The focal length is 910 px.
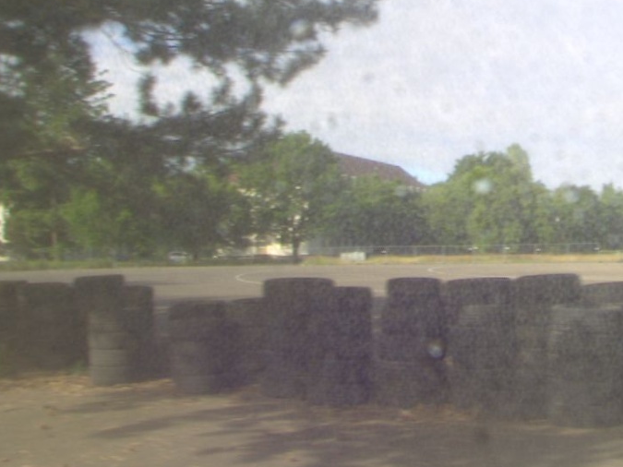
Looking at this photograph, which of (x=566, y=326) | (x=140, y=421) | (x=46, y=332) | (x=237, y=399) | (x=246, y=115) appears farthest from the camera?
(x=246, y=115)

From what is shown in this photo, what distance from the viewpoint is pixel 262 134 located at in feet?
41.8

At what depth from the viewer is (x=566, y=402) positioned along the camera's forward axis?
23.2 ft

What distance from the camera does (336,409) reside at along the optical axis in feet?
27.6

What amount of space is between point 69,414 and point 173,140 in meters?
6.32

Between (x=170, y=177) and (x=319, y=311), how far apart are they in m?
4.85

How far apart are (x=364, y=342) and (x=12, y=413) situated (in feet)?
10.7

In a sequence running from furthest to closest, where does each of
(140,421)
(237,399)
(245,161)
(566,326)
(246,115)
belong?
(246,115)
(245,161)
(237,399)
(140,421)
(566,326)

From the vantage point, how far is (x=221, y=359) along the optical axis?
31.6ft

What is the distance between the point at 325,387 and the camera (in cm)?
862

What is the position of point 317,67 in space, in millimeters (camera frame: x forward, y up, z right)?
(11814, 2052, 93)

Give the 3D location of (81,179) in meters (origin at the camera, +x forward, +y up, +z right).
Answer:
(13.69, 0.75, -3.31)

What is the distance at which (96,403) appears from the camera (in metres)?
9.04

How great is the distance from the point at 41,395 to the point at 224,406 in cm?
214

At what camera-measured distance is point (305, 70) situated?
460 inches

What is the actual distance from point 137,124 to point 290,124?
2.58m

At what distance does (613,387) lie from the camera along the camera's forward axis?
273 inches

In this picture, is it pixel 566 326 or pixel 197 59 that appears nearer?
pixel 566 326

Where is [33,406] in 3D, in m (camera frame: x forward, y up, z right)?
(8.90, -1.59, -2.62)

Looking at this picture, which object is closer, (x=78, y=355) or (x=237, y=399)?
(x=237, y=399)

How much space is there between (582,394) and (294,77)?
6.46 metres

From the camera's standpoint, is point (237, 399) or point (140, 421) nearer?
point (140, 421)

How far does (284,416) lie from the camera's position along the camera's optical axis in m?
8.11
